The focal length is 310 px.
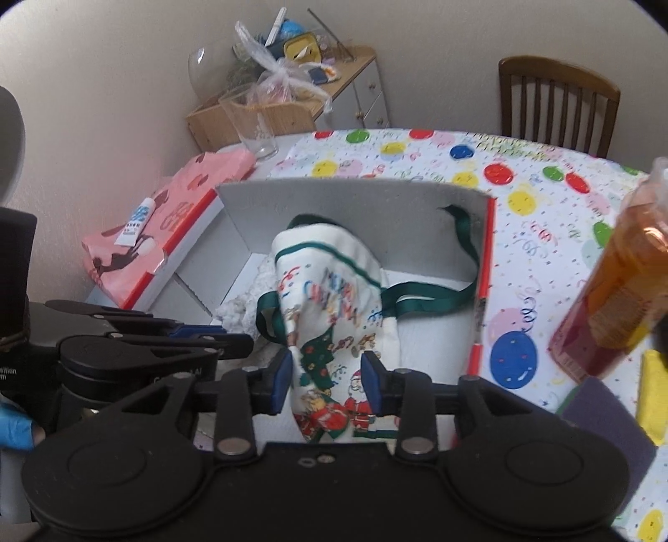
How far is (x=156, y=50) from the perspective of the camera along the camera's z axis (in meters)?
0.502

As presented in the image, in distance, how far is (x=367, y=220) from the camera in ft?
0.886

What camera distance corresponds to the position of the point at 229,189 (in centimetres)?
30.5

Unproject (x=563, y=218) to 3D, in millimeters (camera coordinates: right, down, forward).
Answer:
(281, -78, 287)

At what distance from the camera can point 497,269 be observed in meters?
0.278

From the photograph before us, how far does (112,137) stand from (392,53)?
0.907m

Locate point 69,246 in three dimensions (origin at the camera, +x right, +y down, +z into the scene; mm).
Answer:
(-508, -74, 453)

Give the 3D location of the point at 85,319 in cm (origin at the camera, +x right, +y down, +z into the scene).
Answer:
(-14.7, 2.2, 14.6)

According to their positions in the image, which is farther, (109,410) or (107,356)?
(107,356)

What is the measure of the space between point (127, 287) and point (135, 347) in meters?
0.351

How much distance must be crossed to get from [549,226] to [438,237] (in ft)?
0.553

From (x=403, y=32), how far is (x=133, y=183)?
36.83 inches

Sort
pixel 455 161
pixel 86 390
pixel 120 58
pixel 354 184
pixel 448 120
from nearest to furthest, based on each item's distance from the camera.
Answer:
pixel 86 390, pixel 354 184, pixel 455 161, pixel 120 58, pixel 448 120

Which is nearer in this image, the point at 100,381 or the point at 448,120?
the point at 100,381

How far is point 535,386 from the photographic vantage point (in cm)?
20.2

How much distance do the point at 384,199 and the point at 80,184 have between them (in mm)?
589

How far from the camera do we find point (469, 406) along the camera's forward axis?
0.252 feet

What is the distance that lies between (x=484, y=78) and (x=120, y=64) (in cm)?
106.5

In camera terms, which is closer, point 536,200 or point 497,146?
point 536,200

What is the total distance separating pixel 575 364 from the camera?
0.180 meters

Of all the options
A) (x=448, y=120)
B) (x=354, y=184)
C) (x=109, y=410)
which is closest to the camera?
(x=109, y=410)

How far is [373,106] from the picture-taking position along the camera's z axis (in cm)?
87.1

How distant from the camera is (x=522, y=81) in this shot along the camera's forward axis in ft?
2.340
